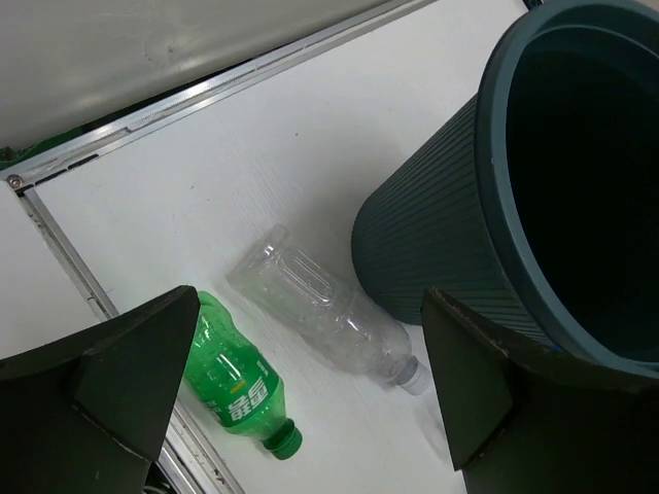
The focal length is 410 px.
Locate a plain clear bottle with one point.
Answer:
(330, 314)

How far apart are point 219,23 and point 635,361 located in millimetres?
428

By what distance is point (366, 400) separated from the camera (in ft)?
1.32

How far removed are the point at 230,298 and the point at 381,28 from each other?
375 millimetres

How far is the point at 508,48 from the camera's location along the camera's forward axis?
7.94 inches

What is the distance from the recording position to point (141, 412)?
107 mm

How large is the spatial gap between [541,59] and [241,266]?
293mm

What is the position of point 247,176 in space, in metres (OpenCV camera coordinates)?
(-0.075, -0.075, 0.407)

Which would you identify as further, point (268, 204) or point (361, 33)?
point (361, 33)

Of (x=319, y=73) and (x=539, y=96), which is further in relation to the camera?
(x=319, y=73)

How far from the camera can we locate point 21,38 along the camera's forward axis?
0.899 ft

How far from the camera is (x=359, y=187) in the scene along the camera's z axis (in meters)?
0.44

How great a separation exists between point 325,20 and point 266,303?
0.34 m

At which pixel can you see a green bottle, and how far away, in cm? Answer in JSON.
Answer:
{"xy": [236, 381], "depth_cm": 31.5}

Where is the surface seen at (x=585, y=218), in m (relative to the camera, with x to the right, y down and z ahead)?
(0.232, -0.028, 0.353)

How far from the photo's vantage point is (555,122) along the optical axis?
0.34 meters

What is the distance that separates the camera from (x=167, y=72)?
15.93 inches

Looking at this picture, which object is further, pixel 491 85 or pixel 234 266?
pixel 234 266

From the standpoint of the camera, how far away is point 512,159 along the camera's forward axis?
38.2 cm
